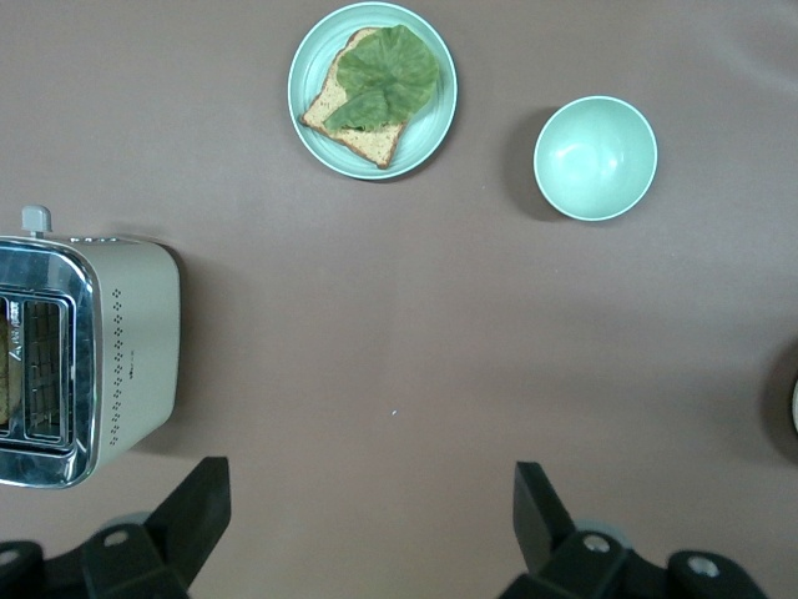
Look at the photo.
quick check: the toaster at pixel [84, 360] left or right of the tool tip left
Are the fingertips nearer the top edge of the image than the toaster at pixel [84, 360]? no
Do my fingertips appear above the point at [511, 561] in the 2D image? yes
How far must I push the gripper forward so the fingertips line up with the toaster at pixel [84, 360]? 29.7 centimetres
